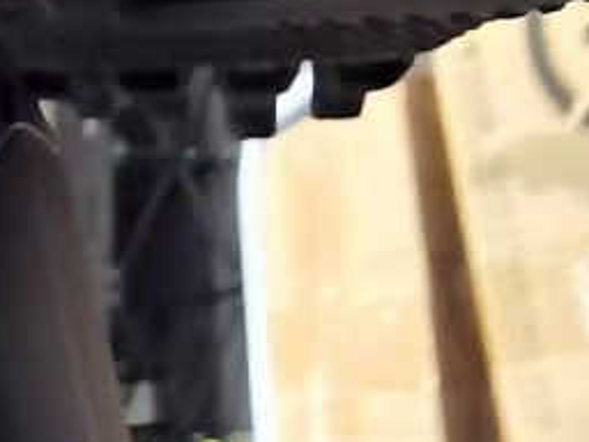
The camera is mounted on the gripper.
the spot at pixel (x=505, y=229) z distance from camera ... 11 inches
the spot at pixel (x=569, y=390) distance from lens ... 11 inches
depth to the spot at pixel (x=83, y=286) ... 3 inches
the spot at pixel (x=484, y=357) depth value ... 12 inches
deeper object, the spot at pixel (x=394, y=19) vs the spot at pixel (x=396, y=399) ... the spot at pixel (x=396, y=399)
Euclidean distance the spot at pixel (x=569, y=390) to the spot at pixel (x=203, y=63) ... 9 inches
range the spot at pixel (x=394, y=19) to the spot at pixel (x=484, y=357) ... 10 inches
